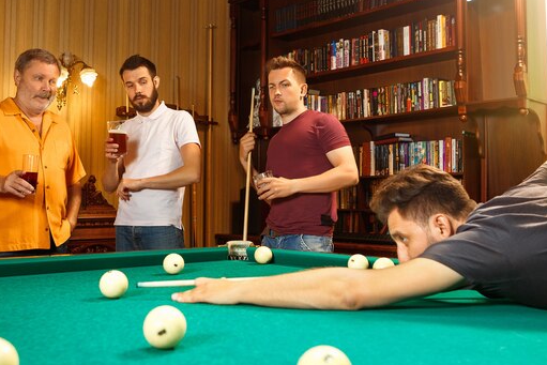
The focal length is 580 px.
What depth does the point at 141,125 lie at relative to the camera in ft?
10.4

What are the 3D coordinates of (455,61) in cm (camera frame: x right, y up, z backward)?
(135, 89, -429)

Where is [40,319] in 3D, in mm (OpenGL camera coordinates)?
(-519, -305, -1270)

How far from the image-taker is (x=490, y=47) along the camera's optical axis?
4158 millimetres

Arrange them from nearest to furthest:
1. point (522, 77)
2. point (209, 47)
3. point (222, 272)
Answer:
point (222, 272) < point (522, 77) < point (209, 47)

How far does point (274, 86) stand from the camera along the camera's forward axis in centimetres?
302

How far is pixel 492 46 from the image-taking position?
4151 millimetres

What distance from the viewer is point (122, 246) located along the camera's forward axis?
3095 mm

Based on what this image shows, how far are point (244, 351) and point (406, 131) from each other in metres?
3.87

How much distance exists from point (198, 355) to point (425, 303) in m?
0.77

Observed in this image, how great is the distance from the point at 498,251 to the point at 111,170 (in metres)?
2.38

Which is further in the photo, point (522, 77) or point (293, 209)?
point (522, 77)

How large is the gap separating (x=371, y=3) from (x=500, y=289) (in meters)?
3.59

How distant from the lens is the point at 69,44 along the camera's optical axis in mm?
4557

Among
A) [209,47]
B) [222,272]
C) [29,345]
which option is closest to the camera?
[29,345]

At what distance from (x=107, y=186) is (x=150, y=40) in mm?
2213

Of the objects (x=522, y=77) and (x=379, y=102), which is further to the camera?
(x=379, y=102)

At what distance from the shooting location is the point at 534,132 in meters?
3.86

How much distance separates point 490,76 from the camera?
13.6 feet

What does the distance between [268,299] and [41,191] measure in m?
1.81

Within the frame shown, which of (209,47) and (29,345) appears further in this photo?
(209,47)

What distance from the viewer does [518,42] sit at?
363 centimetres

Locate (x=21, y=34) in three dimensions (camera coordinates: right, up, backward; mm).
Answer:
(-1898, 1115, -4309)
